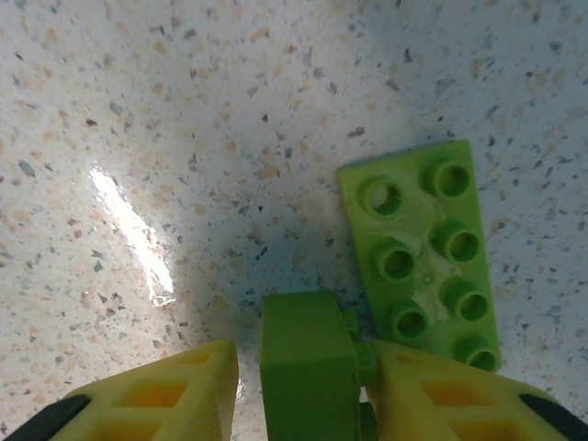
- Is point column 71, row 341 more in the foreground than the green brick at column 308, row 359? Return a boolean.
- False
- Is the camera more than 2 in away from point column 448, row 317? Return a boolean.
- True
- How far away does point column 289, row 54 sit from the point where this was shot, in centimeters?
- Estimated at 8.6 cm.
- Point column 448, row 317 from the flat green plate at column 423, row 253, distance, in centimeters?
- Around 1.9 cm, point to point.
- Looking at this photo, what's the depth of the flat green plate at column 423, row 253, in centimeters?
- The camera is 8.8 cm from the flat green plate at column 423, row 253.
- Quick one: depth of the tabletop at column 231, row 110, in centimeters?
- Somewhere near 8.8 cm.
